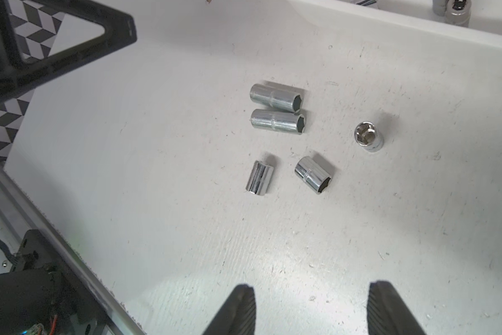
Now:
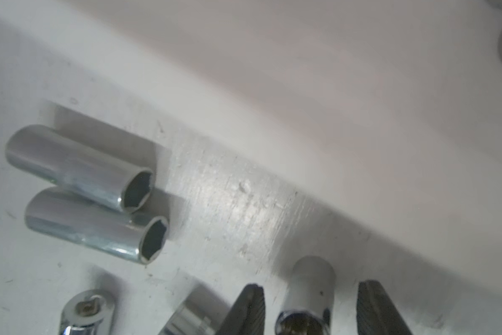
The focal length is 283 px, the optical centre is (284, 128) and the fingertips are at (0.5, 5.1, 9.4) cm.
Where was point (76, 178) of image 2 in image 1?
[274, 99]
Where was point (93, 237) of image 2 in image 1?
[278, 120]
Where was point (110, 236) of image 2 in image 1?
[284, 120]
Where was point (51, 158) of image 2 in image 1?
[265, 92]
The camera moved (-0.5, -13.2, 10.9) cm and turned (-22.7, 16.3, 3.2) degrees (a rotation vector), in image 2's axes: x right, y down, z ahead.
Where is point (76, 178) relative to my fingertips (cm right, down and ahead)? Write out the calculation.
Match in image 1: (274, 99)
Lens distortion: small
Without the rotation = (274, 99) rotated by (22.7, -16.3, -3.2) degrees = (176, -29)
Shift in y = -29 − 178 = -207 px
Pixels from centre = -29 − 128 = -157 px
Depth = (focal length × move down − pixels from centre × move ahead) / shift = (283 × (-13.2) − (-157) × 10.9) / (-207) = (-3735.6 − (-1711.3)) / (-207) = -2024.3 / (-207) = 9.8 cm
Right of the camera ≈ -7.3 cm
Down from the camera ≈ 1.6 cm
Offset = (right, down, depth) − fingertips = (-7.3, 1.6, 9.8) − (0.5, 5.1, 9.4) = (-7.8, -3.5, 0.4) cm
Between the fingers? no
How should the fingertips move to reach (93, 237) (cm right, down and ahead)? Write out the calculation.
Match in image 1: (278, 120)
Lens distortion: small
Without the rotation = (278, 120) rotated by (22.7, -16.3, -3.2) degrees = (185, -1)
Shift in y = -1 − 237 = -238 px
Pixels from centre = -1 − 128 = -129 px
Depth = (focal length × move down − pixels from centre × move ahead) / shift = (283 × (-13.2) − (-129) × 10.9) / (-238) = (-3735.6 − (-1406.1)) / (-238) = -2329.5 / (-238) = 9.8 cm
Right of the camera ≈ -6.6 cm
Down from the camera ≈ 3.6 cm
Offset = (right, down, depth) − fingertips = (-6.6, 3.6, 9.8) − (0.5, 5.1, 9.4) = (-7.1, -1.5, 0.4) cm
Between the fingers? no
